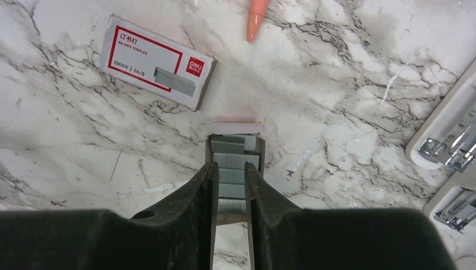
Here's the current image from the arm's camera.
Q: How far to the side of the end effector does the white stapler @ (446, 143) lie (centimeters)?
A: Right by 14.4 cm.
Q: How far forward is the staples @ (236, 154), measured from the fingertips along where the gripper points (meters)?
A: 0.024 m.
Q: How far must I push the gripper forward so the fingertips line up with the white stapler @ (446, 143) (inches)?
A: 0.7 in.
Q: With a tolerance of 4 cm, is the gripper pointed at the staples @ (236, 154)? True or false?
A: True.
